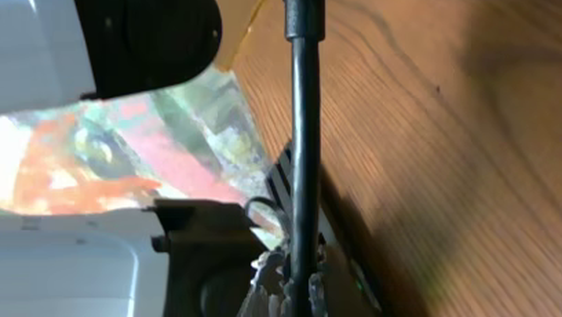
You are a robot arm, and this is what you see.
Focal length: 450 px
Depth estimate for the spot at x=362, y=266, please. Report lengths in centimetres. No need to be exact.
Approximately 36 cm
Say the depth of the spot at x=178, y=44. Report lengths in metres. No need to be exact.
Approximately 0.21 m
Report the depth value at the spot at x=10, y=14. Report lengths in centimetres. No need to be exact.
Approximately 18 cm
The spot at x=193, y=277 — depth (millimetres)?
Approximately 247 mm
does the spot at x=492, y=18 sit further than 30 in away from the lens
No
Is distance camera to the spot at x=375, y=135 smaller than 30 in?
Yes
